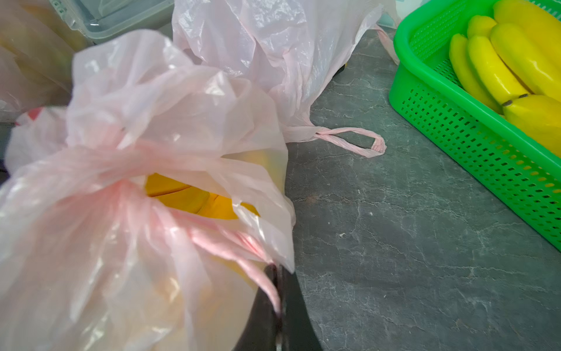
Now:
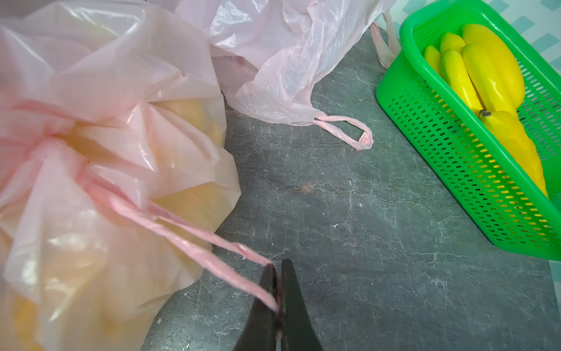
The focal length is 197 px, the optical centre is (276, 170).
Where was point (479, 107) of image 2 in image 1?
[522, 91]
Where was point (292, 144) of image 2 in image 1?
[297, 159]
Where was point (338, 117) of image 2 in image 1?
[342, 129]
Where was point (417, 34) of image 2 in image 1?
[424, 32]
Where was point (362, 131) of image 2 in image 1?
[372, 138]
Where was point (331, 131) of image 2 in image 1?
[335, 143]
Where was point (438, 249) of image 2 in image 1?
[476, 263]
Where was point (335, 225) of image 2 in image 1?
[341, 234]
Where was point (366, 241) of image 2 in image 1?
[378, 251]
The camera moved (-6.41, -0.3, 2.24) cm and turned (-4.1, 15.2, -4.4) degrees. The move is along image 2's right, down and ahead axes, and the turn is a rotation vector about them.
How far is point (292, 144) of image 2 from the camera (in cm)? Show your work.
Same point in image 1: (297, 159)
Lens distortion: small
Without the rotation = (297, 159) rotated by (4.1, -15.2, 4.4) degrees = (246, 144)
Disparity in x = 246 − 292 = -46 px
Pixels from centre = 246 − 276 = -30 px
Depth = (focal length × move right − pixels from centre × move ahead) ÷ disparity = (197 × (-6.41) − (-30) × 2.24) ÷ (-46) = (-1262.77 − (-67.2)) ÷ (-46) = -1195.57 ÷ (-46) = 26.0 cm
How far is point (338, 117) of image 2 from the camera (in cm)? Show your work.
Same point in image 1: (342, 129)
Lens distortion: small
Without the rotation = (342, 129) rotated by (4.1, -15.2, 4.4) degrees = (291, 120)
Disparity in x = 291 − 338 = -47 px
Pixels from centre = 291 − 276 = 15 px
Depth = (focal length × move right − pixels from centre × move ahead) ÷ disparity = (197 × (-6.41) − 15 × 2.24) ÷ (-47) = (-1262.77 − 33.6) ÷ (-47) = -1296.37 ÷ (-47) = 27.6 cm
